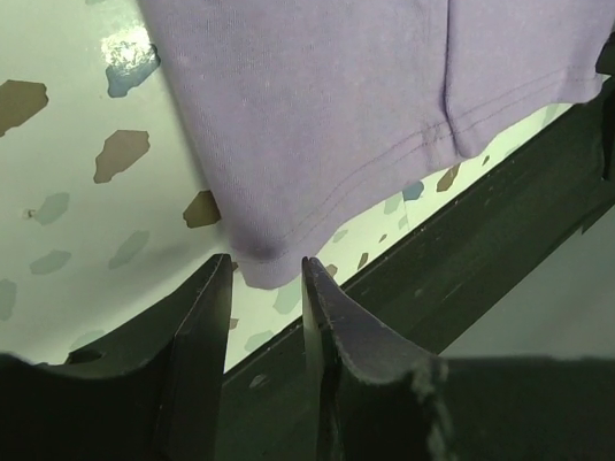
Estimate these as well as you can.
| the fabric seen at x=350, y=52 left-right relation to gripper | Right. |
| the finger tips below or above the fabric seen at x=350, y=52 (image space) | Below. |
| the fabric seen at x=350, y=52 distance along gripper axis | 67 mm. |
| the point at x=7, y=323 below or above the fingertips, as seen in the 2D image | Below. |
